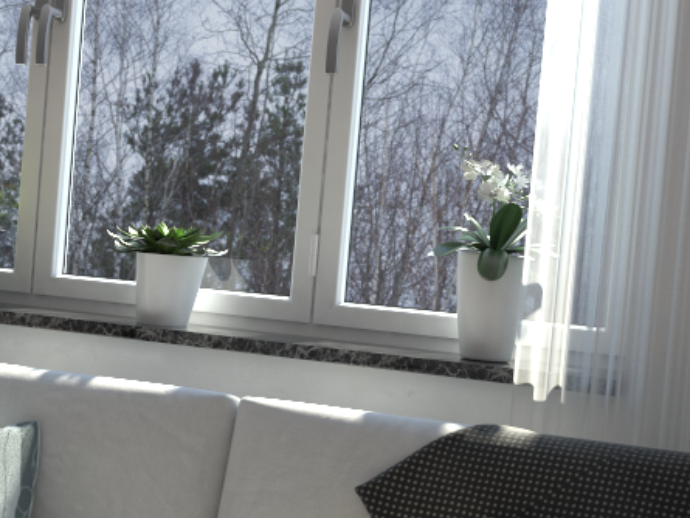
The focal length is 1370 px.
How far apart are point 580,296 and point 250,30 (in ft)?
3.64

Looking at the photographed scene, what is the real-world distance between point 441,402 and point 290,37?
0.97m

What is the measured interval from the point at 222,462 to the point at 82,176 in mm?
1071

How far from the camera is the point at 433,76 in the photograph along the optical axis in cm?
310

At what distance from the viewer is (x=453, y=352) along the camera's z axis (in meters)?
3.03

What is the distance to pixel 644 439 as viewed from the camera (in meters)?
2.60

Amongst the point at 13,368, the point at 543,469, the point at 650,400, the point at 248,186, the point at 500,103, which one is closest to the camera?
the point at 543,469

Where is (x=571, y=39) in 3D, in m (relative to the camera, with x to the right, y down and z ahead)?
(0.43, -0.42, 2.64)

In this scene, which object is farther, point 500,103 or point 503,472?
point 500,103

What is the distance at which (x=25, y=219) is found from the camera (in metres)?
3.43

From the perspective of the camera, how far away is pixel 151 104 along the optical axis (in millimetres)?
3356

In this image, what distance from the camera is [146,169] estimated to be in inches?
132

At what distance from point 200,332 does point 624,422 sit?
937 mm

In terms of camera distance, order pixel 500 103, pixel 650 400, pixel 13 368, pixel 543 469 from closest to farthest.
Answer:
pixel 543 469 < pixel 650 400 < pixel 13 368 < pixel 500 103

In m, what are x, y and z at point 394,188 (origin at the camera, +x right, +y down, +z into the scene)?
(0.11, -0.16, 3.13)

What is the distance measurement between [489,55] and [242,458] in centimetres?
108

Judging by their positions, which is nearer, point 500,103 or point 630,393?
point 630,393

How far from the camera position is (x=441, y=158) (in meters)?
3.09

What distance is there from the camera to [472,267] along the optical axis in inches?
112

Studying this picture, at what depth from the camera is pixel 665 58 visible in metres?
2.59

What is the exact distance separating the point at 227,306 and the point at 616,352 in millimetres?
996

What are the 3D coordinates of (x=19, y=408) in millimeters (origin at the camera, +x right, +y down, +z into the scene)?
(-656, 302, 2747)

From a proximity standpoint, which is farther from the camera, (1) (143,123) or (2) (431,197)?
(1) (143,123)
